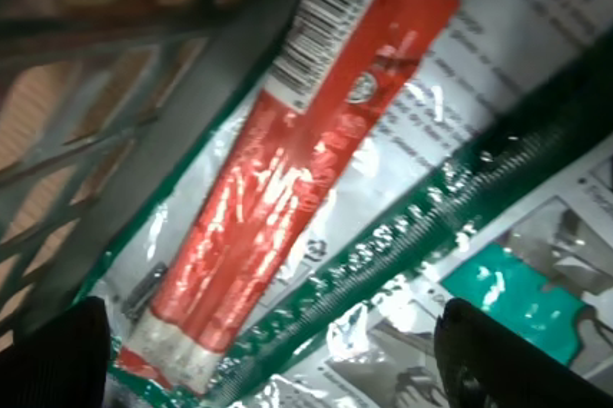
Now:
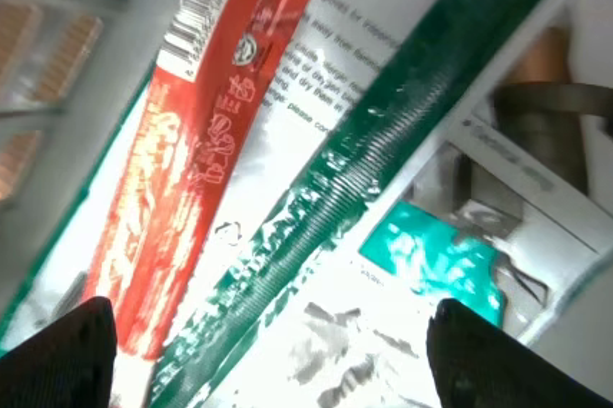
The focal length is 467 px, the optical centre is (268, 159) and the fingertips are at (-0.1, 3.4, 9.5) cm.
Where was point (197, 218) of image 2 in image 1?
[284, 238]
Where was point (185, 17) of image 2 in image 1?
[302, 44]
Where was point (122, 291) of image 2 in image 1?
[200, 292]
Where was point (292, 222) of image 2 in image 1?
[379, 246]
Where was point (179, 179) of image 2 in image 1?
[272, 203]
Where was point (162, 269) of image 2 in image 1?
[243, 279]
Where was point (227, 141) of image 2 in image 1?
[327, 174]
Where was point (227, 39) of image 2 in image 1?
[344, 75]
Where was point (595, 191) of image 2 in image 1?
out of view
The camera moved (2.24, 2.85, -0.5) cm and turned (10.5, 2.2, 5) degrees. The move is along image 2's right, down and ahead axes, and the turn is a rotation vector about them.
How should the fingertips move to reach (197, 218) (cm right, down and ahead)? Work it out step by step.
In image 1: (284, 238)
Lens distortion: small
Corrected for the turn = (284, 238) rotated by (-10.5, -2.2, -5) degrees = (277, 329)
Shift in y = 329 - 218 = 111 px
Pixels from centre = 329 - 159 = 170 px
Depth = (focal length * move down - pixels from centre * move ahead) / shift = (467 * 2.85 - 170 * (-0.5)) / 111 = (1330.95 - (-85)) / 111 = 1415.95 / 111 = 12.8 cm
Right of the camera = (x - centre x) * depth / focal length = (197 - 268) * 12.8 / 467 = -1.9 cm
Down from the camera = (y - centre y) * depth / focal length = (218 - 159) * 12.8 / 467 = 1.6 cm
From the fingertips = (right, down, depth) - fingertips = (-1.9, 1.6, 12.8) - (-0.1, 3.4, 9.5) = (-1.8, -1.8, 3.3) cm
If I closed now, would that point be between the fingertips? no
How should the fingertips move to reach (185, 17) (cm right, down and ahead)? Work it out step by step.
In image 1: (302, 44)
Lens distortion: small
Corrected for the turn = (302, 44) rotated by (-10.5, -2.2, -5) degrees = (277, 130)
Shift in y = 130 - 17 = 113 px
Pixels from centre = 130 - 159 = -29 px
Depth = (focal length * move down - pixels from centre * move ahead) / shift = (467 * 2.85 - (-29) * (-0.5)) / 113 = (1330.95 - 14.5) / 113 = 1316.45 / 113 = 11.7 cm
Right of the camera = (x - centre x) * depth / focal length = (185 - 268) * 11.7 / 467 = -2.1 cm
Down from the camera = (y - centre y) * depth / focal length = (17 - 159) * 11.7 / 467 = -3.6 cm
From the fingertips = (right, down, depth) - fingertips = (-2.1, -3.6, 11.7) - (-0.1, 3.4, 9.5) = (-2.0, -7.0, 2.2) cm
If I closed now, would that point be between the fingertips? no
